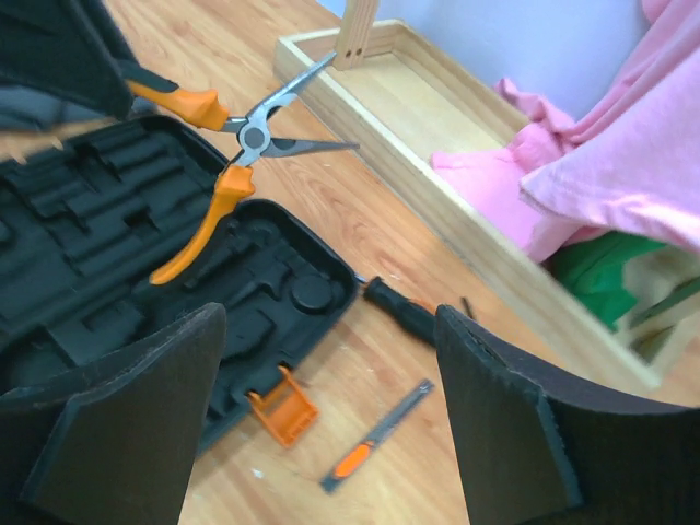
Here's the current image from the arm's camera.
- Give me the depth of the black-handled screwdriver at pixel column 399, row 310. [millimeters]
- 379 mm
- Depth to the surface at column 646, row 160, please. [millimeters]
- 223 mm
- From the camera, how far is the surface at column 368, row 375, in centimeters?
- 35.7 cm
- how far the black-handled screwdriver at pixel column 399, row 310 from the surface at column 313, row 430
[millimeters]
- 125 mm
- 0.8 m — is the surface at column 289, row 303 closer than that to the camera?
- yes
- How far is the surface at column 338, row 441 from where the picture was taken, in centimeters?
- 32.0 cm
